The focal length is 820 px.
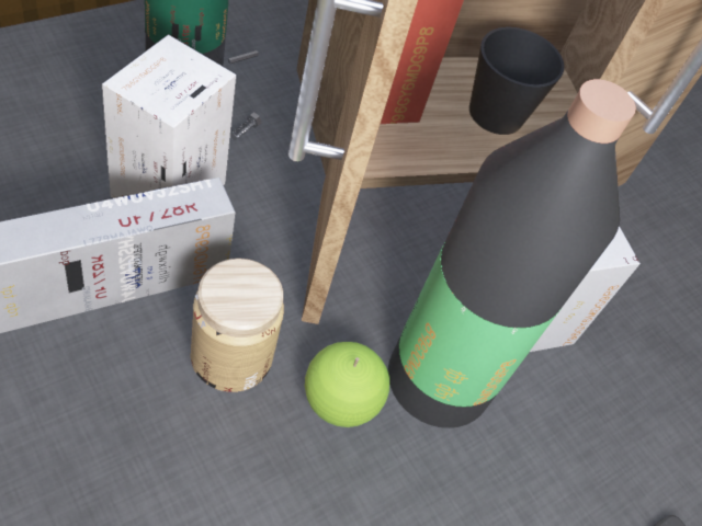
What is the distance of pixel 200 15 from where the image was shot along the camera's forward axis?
735 millimetres

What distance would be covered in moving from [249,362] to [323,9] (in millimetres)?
255

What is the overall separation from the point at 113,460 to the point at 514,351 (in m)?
0.289

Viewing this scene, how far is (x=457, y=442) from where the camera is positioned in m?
0.637

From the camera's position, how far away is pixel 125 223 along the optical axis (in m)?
0.590

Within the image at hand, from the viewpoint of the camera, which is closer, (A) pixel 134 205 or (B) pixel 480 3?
(A) pixel 134 205

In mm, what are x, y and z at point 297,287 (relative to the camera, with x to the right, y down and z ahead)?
(-45, 21, 691)

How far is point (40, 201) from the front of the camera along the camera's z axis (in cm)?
69.2

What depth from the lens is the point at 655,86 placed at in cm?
66.8

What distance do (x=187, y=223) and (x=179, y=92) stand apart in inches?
3.87

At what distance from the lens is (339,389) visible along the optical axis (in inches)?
22.98

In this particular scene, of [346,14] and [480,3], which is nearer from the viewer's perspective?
[346,14]

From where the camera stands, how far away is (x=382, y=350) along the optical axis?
2.202 ft

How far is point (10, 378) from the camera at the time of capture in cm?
59.9

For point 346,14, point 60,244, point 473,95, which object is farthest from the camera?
point 473,95

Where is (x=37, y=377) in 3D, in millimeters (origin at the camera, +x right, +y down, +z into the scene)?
(-228, 84, 603)

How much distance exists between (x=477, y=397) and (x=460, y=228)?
0.516 feet

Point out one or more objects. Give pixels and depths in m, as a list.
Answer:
- jar (236,324): 0.548 m
- cup (519,63): 0.825 m
- bottle (512,259): 0.466 m
- bolt (247,126): 0.772 m
